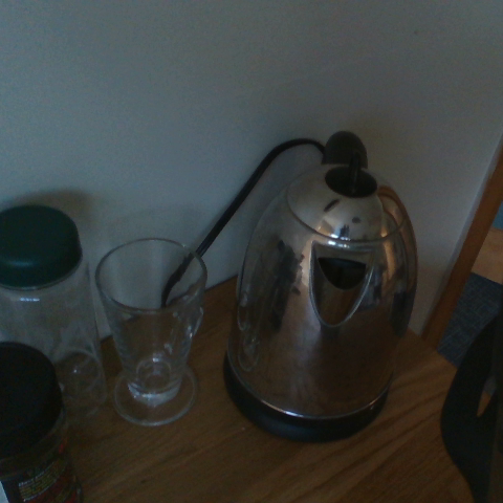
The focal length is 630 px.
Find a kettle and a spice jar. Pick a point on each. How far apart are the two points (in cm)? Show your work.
Kettle: at (327, 282), depth ≈ 41.7 cm
Spice jar: at (34, 468), depth ≈ 34.9 cm
Gap across the image ≈ 18.6 cm
Depth gap = 41.7 - 34.9 = 6.8 cm
Distance = sqrt(gap across the image^2 + depth gap^2) = sqrt(18.6^2 + 6.8^2) = 19.8 cm
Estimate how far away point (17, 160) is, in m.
0.394
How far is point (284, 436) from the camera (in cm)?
51.1
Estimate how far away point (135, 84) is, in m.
0.416
